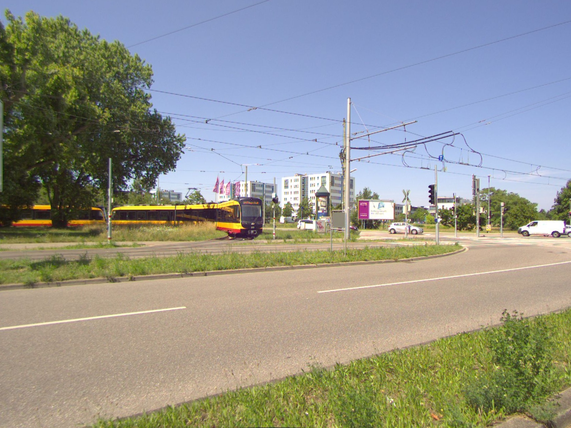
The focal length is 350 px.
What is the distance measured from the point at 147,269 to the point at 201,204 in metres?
35.8

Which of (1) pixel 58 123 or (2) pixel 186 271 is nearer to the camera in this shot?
(2) pixel 186 271

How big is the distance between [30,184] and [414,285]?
45707 mm

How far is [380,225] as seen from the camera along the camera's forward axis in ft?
212

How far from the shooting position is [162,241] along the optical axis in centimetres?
2000

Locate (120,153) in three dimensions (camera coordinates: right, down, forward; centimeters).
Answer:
(-1615, -565, 3391)

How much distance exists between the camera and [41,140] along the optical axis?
23.0 m

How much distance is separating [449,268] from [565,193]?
63.2m

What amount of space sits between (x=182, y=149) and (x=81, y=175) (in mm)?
10867

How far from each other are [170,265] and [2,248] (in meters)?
10.2

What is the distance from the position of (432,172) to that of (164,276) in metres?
16.6

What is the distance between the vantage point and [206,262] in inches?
413

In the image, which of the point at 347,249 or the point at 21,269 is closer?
the point at 21,269

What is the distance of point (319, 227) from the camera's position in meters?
32.6

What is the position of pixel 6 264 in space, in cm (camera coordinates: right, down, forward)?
(-723, 125, 888)

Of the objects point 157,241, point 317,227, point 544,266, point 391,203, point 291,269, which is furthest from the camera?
point 391,203

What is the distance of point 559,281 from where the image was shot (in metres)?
9.03

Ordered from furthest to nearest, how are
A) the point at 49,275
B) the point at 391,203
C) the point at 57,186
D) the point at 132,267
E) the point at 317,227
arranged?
the point at 391,203 > the point at 57,186 > the point at 317,227 > the point at 132,267 > the point at 49,275

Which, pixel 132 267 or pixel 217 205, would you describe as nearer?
pixel 132 267

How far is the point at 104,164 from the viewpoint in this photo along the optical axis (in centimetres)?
3494

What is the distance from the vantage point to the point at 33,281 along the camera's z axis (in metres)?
7.88

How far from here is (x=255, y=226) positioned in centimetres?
3107

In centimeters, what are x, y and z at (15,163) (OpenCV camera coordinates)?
(-1791, -320, 2283)
